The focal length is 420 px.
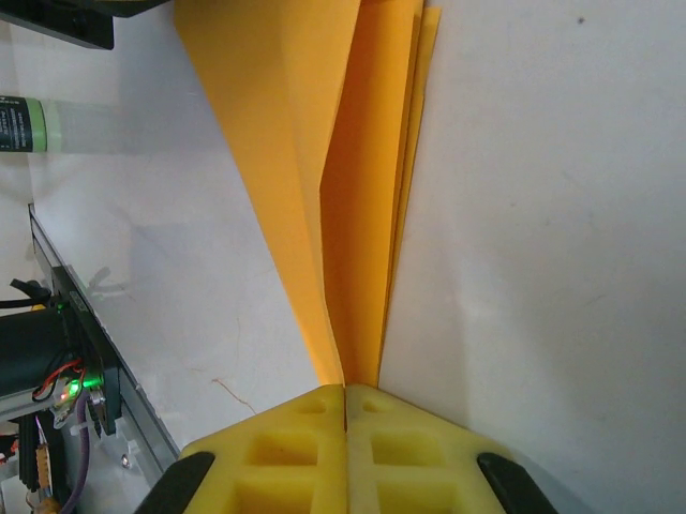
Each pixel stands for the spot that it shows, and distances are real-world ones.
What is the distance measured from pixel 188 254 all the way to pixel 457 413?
12.3 centimetres

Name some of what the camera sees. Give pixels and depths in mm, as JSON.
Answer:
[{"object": "folded paper", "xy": [354, 182], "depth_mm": 84}]

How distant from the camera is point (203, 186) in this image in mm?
144

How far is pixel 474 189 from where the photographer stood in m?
0.067

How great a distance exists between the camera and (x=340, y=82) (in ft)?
0.270

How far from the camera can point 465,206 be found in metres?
0.069

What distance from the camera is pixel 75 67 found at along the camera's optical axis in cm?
26.5

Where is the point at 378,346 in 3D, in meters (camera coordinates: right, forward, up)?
(0.008, 0.087, -0.018)

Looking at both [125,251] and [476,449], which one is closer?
[476,449]

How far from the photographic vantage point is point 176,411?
8.11 inches

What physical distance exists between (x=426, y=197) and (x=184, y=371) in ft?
0.501

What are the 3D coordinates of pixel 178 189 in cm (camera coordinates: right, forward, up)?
(-6.3, 16.3, 2.6)

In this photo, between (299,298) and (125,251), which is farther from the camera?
(125,251)

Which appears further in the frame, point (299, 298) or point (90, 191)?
point (90, 191)

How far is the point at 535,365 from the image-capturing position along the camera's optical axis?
0.210 ft

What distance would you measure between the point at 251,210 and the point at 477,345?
76mm

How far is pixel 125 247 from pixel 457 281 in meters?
0.212

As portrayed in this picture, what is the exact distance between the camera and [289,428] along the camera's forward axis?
71mm
